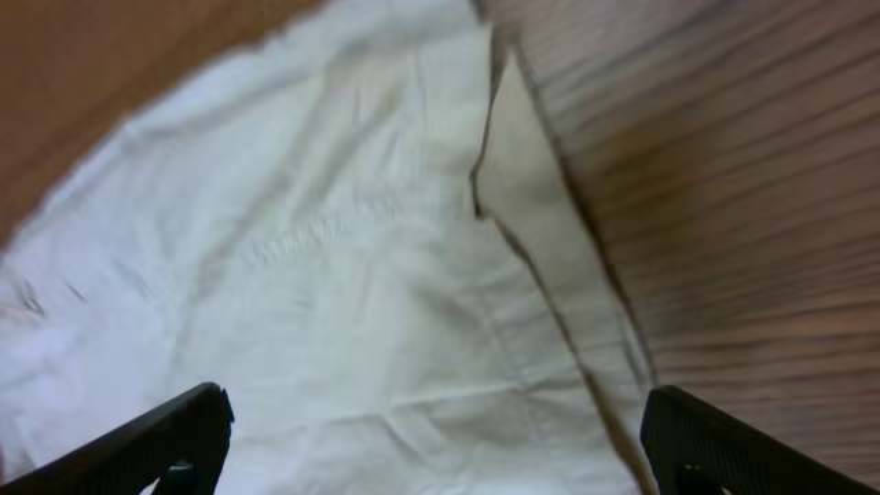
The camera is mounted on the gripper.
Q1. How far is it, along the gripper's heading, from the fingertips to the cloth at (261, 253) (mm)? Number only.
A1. 159

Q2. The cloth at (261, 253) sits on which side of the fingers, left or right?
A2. left

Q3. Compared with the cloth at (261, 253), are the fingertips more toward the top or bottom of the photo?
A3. bottom

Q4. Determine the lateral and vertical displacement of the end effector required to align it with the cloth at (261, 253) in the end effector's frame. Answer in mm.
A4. left by 101 / down by 39

